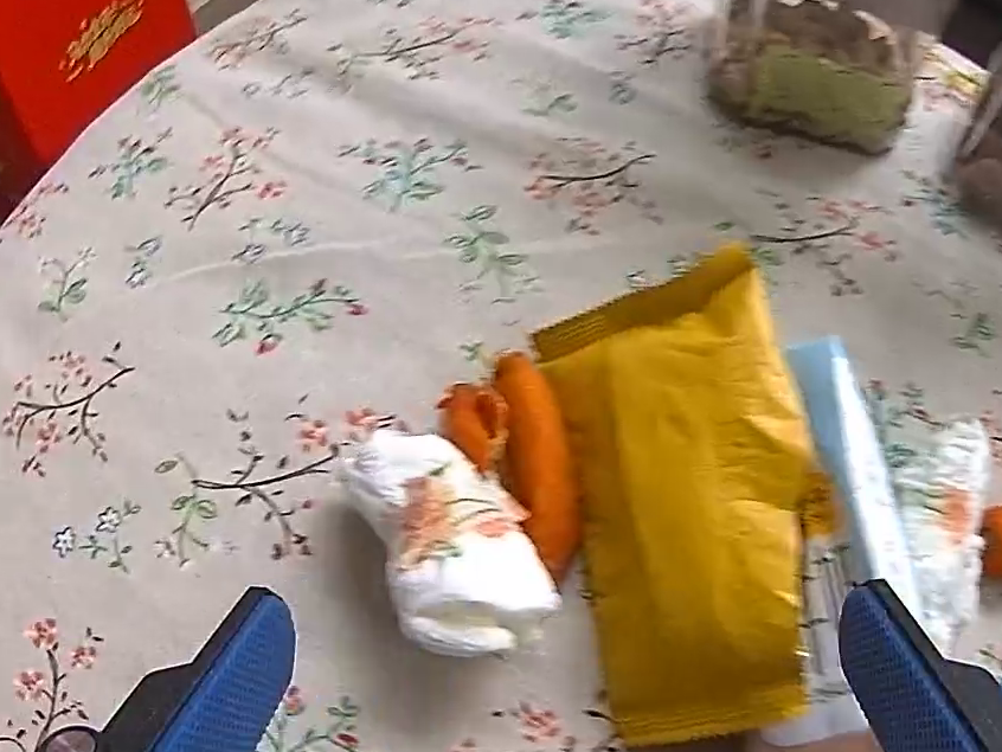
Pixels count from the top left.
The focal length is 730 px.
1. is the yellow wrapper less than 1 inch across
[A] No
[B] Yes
A
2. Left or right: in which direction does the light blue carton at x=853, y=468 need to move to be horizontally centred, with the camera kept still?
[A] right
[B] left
B
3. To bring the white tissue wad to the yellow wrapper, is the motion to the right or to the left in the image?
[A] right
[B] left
A
